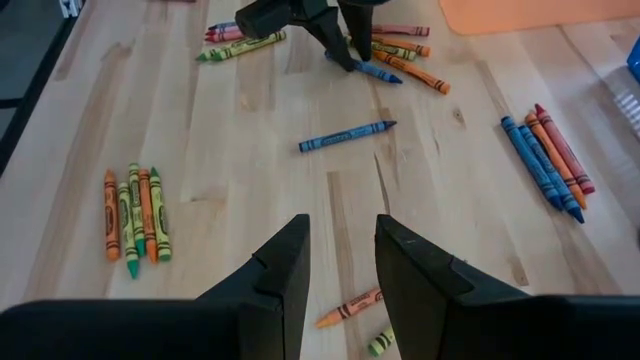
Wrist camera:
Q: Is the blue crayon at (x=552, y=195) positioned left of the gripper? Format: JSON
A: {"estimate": false}
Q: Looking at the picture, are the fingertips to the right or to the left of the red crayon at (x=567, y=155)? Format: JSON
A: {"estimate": "left"}
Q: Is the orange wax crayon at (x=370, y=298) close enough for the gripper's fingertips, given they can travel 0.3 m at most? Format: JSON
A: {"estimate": true}
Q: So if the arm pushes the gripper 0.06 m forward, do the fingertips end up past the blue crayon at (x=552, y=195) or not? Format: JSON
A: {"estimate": false}
